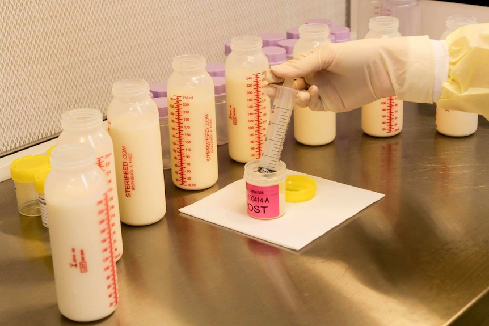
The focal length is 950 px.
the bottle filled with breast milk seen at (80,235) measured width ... 56 mm
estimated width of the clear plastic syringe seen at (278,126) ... 19 mm
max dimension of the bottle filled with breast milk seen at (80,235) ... 155 mm
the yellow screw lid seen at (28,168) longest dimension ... 44 mm
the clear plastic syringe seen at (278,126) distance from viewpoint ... 1030 mm
